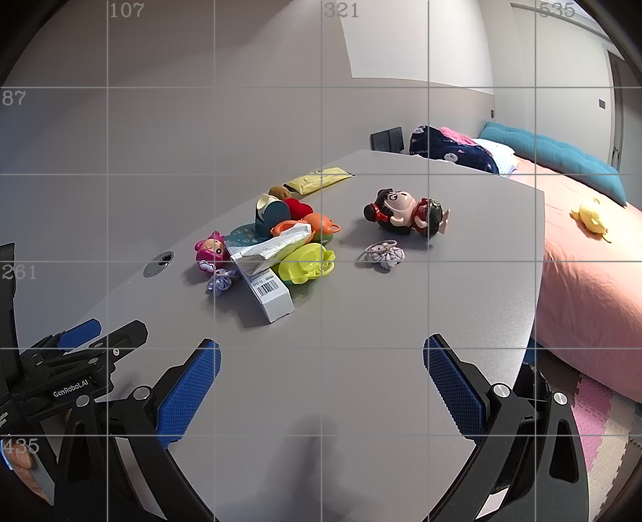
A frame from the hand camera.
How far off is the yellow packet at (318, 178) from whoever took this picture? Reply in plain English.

About 43.5 centimetres.

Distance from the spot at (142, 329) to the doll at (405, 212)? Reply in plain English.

Roughly 28.3 centimetres in a straight line.

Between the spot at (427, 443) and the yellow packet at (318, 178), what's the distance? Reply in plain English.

42.8 centimetres

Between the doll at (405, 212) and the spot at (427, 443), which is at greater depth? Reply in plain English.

That's the doll at (405, 212).

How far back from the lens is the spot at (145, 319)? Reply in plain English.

The depth is 25.6 centimetres.

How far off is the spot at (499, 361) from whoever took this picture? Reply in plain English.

It's about 14.9 centimetres away.

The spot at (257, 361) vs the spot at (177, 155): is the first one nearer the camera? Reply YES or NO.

YES

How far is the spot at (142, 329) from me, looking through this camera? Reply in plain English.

Approximately 14.6 centimetres.

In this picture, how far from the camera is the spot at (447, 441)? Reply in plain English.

Approximately 11.8 centimetres.

